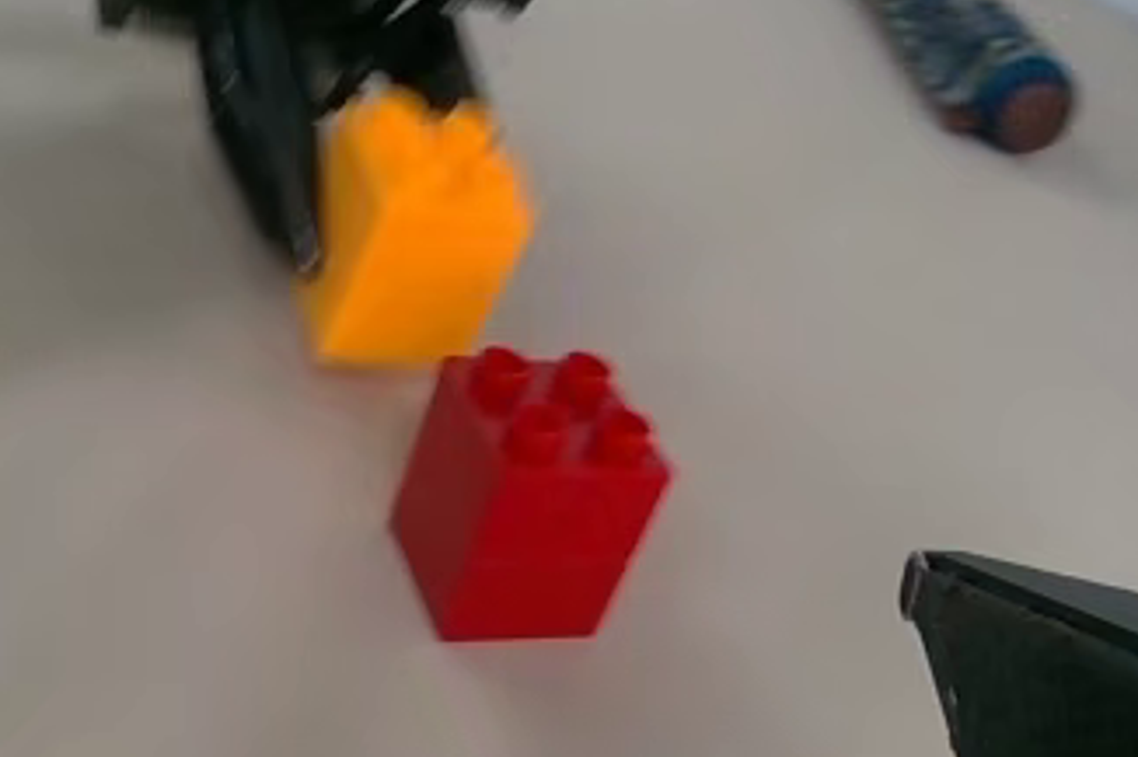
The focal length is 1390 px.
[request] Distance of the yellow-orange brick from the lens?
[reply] 26.5 cm.
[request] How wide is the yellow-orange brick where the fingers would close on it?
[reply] 4.1 cm.
